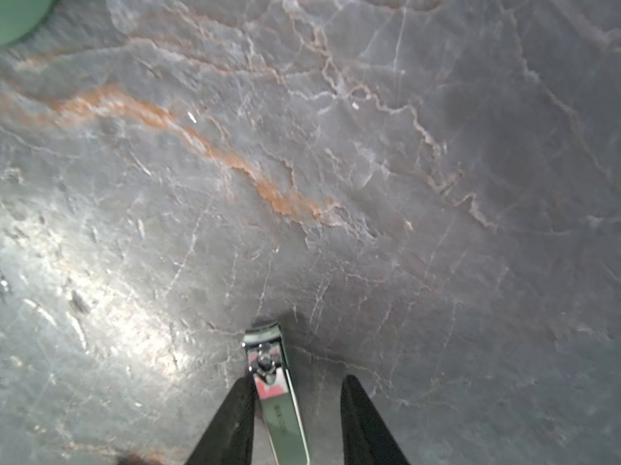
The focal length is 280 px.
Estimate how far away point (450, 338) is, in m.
0.104
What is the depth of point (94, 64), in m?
0.082
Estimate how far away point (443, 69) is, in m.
0.090
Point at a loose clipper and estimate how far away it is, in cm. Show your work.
Location: (283, 421)
Opposite edges: (260, 404), (295, 396)
Size in the image = √((295 − 260)² + (404 − 396)²) = 36 px
True size ≈ 1.3 cm
Distance = focal length × true size ÷ size in the image = 280 × 1.3 ÷ 36 = 10.1 cm
